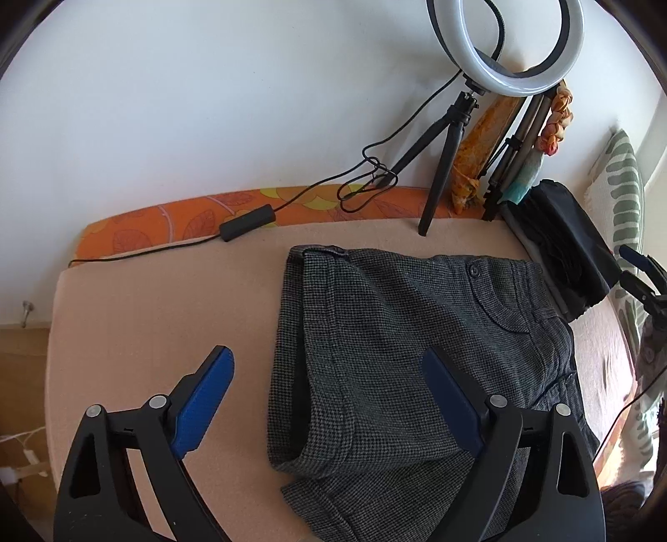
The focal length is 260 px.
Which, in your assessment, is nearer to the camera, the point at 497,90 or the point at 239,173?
the point at 497,90

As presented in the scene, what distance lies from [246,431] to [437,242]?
300 mm

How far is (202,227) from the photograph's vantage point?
0.270m

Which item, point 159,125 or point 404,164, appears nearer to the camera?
point 159,125

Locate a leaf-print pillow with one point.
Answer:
(621,188)

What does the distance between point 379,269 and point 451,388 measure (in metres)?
0.175

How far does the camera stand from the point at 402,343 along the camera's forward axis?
212 mm

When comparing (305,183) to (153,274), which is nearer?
(153,274)

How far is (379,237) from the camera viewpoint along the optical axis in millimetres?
297

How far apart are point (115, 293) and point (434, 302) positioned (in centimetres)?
32.9

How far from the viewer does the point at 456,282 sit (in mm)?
257

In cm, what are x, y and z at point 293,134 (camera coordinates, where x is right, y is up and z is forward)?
(-4.2, 16.6, 26.5)

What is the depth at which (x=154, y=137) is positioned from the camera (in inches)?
8.18

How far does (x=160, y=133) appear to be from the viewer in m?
0.207

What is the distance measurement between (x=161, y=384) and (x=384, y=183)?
0.365 metres

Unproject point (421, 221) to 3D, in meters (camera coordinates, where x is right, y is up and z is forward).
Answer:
(0.117, 0.071, 0.308)

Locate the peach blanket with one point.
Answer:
(167, 317)

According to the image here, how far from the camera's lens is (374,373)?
0.623 feet

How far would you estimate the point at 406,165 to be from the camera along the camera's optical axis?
1.037 feet
